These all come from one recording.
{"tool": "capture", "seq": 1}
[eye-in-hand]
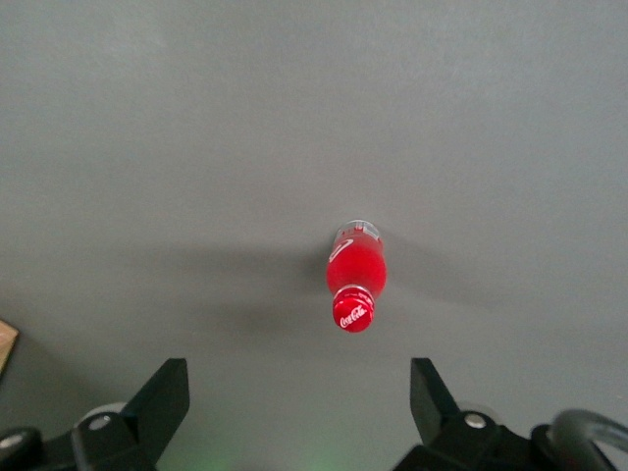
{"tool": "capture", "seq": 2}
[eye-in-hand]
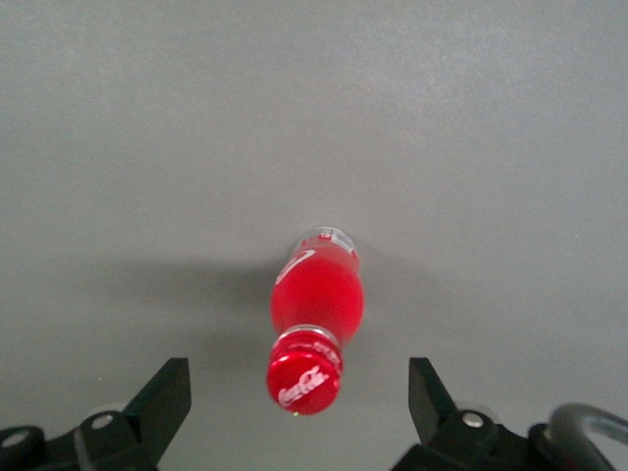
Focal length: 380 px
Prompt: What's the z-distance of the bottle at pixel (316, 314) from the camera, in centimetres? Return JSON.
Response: {"answer_cm": 15.8}

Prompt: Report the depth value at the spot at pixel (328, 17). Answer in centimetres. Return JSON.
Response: {"answer_cm": 27.5}

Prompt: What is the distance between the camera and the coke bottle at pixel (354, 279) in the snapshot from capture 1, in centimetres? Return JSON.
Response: {"answer_cm": 27.2}

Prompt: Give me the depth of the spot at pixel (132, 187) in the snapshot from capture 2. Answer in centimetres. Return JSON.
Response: {"answer_cm": 30.4}

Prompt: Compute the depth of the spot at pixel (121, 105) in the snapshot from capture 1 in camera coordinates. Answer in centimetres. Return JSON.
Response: {"answer_cm": 40.9}

